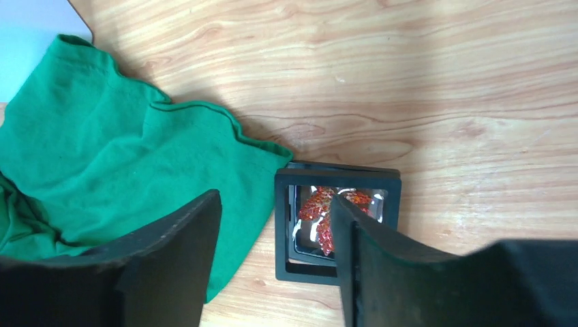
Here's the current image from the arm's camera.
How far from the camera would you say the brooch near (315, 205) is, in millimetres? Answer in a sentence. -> Along the camera's viewing axis, the brooch near (315, 205) is 182 millimetres out.
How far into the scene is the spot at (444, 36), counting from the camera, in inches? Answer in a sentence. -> The spot at (444, 36) sits 5.8 inches from the camera.
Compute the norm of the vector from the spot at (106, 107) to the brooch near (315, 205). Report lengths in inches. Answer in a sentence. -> Measured point to point, the spot at (106, 107) and the brooch near (315, 205) are 7.3 inches apart.
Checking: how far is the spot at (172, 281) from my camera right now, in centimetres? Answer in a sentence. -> Seen from the camera, the spot at (172, 281) lies at a depth of 8.8 centimetres.
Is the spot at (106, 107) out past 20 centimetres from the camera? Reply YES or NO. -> YES
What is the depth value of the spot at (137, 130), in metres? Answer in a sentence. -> Measured from the camera, the spot at (137, 130) is 0.228 metres away.
